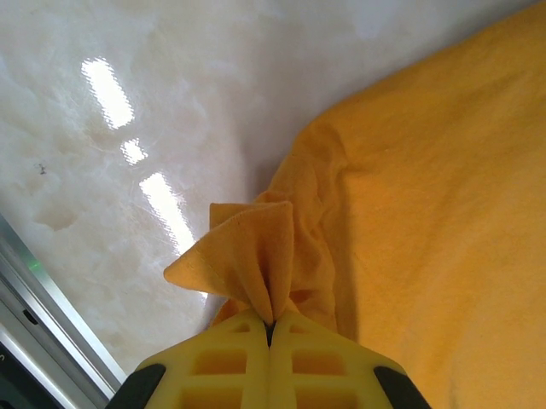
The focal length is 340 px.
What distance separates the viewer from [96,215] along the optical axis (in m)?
0.15

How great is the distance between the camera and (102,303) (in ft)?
0.57

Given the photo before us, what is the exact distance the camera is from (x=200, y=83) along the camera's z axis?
0.13m

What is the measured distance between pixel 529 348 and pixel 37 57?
0.27 m

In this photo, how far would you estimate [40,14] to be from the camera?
0.385 feet

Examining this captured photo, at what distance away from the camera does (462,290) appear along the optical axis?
16.7cm

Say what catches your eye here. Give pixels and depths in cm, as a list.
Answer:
- orange-yellow t-shirt [426,213]: 15.0 cm
- tabletop [128,102]: 13.1 cm

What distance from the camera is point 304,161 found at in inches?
5.32

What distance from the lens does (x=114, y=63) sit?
0.12 metres

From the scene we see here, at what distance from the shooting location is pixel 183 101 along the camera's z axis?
131 mm

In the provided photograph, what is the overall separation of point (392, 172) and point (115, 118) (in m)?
0.12

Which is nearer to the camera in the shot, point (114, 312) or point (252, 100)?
point (252, 100)

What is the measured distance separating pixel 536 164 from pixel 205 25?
0.481 ft

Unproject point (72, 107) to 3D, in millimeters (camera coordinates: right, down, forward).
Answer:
(-77, -39, 131)

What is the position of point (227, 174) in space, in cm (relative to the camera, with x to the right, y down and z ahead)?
(-1.7, -1.4, 14.5)

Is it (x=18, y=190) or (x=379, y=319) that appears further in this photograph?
(x=379, y=319)

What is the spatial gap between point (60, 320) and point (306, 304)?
164mm

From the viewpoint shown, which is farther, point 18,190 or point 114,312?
point 114,312
